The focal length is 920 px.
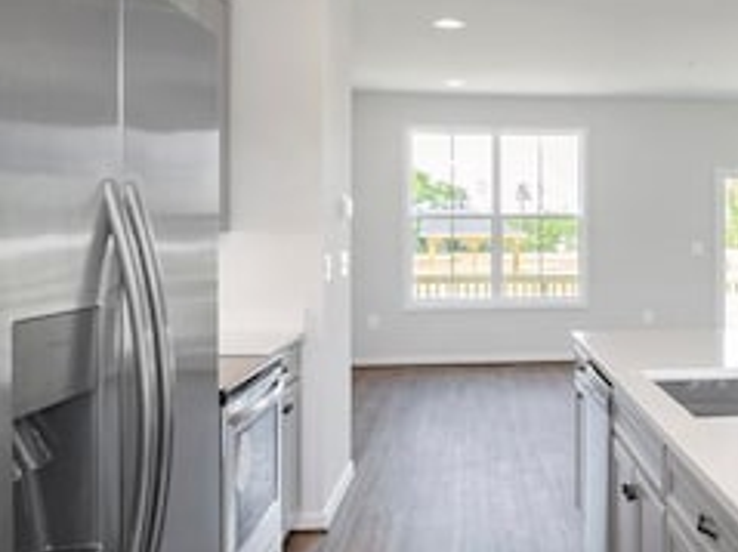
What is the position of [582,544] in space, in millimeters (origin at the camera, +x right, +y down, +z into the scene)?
(891, 1118, 3810)

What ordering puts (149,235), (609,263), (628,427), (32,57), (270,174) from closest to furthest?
1. (32,57)
2. (149,235)
3. (628,427)
4. (270,174)
5. (609,263)

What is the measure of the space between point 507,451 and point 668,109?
472 centimetres

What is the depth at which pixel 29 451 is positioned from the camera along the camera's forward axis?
4.59 feet

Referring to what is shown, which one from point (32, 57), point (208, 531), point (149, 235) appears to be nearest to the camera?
point (32, 57)

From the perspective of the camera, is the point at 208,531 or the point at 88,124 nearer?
the point at 88,124

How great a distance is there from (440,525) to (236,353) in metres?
1.42

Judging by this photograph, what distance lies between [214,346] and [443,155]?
729 cm

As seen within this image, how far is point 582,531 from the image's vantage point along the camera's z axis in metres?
3.92

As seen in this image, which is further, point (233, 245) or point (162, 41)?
point (233, 245)

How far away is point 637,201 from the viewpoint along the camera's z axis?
8.88m

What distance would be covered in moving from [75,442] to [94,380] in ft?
0.31

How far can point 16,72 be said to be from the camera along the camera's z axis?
1.21 metres

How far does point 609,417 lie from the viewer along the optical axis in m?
2.86

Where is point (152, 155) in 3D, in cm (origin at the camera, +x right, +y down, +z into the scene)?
(-32, -19, 159)

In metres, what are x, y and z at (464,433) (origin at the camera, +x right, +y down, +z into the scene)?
(0.65, 1.02, 6.11)

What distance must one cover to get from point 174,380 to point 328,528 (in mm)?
2824

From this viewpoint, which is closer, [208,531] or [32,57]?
[32,57]

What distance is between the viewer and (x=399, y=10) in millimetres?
5563

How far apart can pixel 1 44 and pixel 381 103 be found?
7.99 metres

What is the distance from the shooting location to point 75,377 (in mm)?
1365

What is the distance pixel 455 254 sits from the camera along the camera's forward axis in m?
9.11

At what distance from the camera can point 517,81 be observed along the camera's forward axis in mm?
7969
